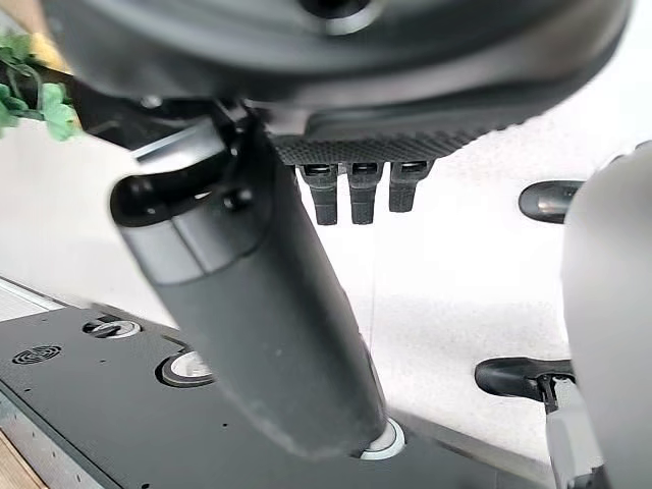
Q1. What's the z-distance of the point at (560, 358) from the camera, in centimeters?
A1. 49.3 cm

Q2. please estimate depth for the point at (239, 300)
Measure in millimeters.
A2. 55 mm

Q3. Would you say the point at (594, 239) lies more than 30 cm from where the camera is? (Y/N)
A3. N

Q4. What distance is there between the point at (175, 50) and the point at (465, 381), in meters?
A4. 0.647 m

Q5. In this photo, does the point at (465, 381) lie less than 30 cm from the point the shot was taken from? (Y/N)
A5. N

